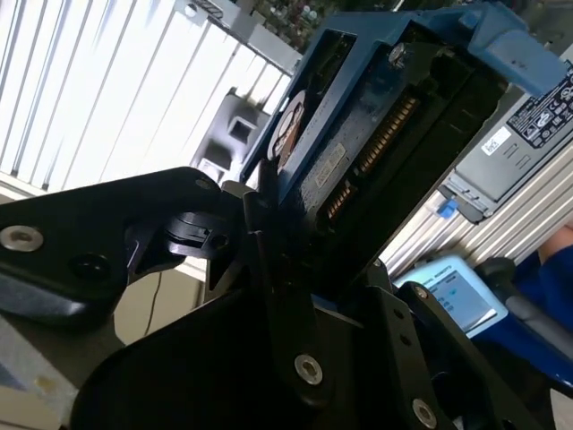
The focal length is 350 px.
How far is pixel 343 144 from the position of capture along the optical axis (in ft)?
0.354

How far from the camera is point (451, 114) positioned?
88 millimetres

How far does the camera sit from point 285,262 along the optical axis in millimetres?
88

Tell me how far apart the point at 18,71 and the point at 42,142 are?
8.9 centimetres

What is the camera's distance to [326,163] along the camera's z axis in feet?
0.370

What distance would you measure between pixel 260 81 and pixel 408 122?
1.271 feet

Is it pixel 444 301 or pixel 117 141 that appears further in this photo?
pixel 444 301

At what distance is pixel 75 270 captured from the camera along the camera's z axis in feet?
0.206

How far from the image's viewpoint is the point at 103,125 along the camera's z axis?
18.10 inches

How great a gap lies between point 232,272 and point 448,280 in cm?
58.1

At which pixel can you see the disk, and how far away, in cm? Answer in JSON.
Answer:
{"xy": [358, 134], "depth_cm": 10.2}

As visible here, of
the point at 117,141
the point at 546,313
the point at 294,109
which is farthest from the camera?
the point at 546,313

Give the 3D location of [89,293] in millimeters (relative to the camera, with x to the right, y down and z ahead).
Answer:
(-34, 13, 60)

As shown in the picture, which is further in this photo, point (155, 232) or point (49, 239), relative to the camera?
point (155, 232)

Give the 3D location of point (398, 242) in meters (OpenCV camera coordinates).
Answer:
(0.186, 0.040, 0.587)

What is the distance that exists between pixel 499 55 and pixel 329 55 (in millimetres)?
87

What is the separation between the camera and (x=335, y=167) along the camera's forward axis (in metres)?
0.107

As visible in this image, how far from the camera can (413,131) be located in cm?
9.0
